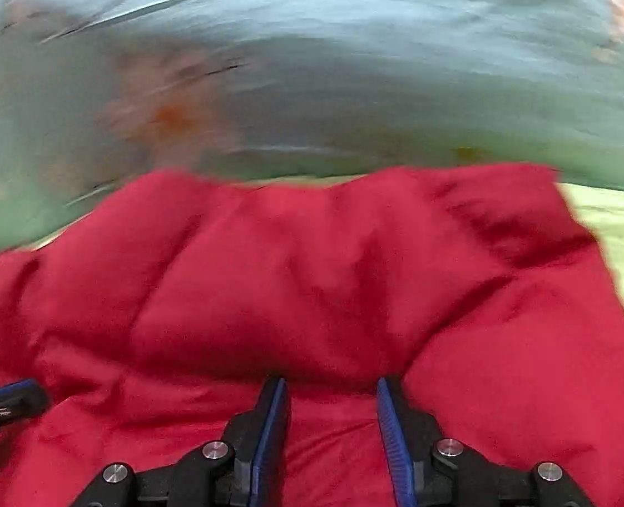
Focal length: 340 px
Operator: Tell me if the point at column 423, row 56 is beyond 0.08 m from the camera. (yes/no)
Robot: Yes
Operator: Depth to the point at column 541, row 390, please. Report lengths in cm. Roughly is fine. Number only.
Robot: 9
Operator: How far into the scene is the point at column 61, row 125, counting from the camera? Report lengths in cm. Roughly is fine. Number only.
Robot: 21
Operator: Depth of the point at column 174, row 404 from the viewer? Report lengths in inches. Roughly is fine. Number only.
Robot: 5
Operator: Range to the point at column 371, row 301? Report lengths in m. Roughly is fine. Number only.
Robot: 0.13
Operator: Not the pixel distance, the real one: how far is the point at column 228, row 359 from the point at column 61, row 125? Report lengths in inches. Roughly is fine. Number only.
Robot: 10
